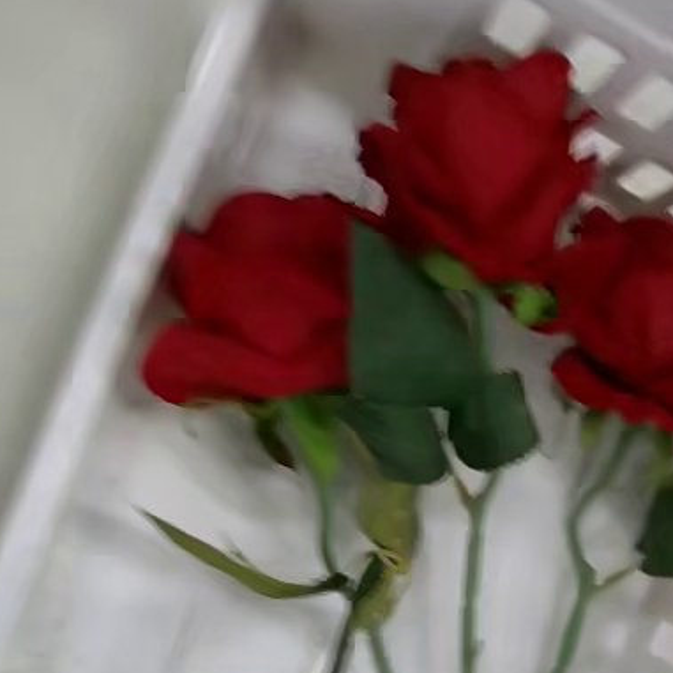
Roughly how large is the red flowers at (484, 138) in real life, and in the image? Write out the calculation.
Real size ≈ 5.9 cm
Opposite edges: (431, 250), (523, 59)
Size in pixels = √((523 − 431)² + (250 − 59)²) = 212 px
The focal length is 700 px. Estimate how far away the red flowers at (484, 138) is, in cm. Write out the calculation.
Distance = focal length × real size / size in pixels = 700 × 5.9 / 212 = 19.5 cm
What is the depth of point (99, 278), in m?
0.257
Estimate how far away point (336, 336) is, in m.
0.204
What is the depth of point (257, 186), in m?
0.254
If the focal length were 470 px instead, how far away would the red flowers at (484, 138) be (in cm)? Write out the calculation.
Distance = focal length × real size / size in pixels = 470 × 5.9 / 212 = 13.1 cm
